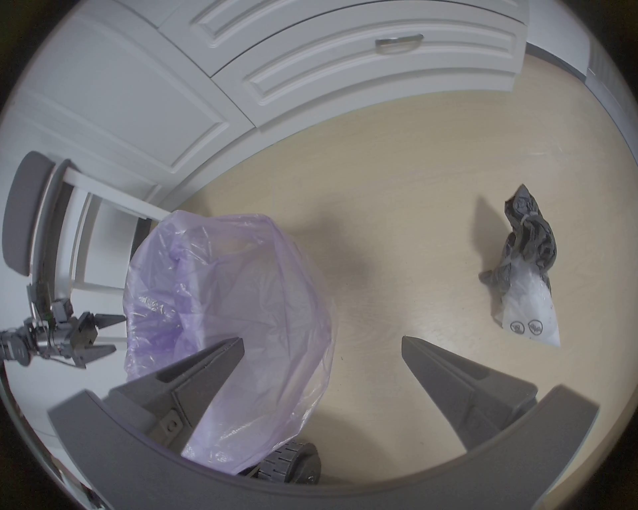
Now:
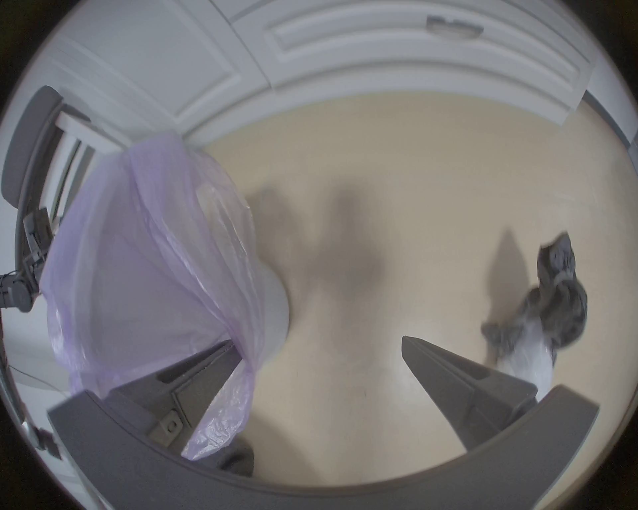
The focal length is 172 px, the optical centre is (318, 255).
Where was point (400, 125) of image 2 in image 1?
[371, 137]
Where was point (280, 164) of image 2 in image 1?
[282, 192]
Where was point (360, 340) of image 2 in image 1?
[386, 314]
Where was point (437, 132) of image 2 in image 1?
[402, 135]
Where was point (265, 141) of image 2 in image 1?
[261, 175]
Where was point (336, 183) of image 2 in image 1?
[334, 197]
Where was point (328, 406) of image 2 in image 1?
[375, 378]
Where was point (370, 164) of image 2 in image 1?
[356, 176]
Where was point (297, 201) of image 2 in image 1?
[305, 219]
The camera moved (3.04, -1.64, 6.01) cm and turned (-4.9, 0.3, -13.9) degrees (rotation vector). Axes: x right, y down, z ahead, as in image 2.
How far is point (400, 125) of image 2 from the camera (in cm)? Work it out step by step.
Same point in image 1: (371, 137)
Lens distortion: too large to triangulate
Depth ~ 25.5 cm
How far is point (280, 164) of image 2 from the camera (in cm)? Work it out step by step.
Same point in image 1: (282, 192)
Lens distortion: too large to triangulate
Depth ~ 32.5 cm
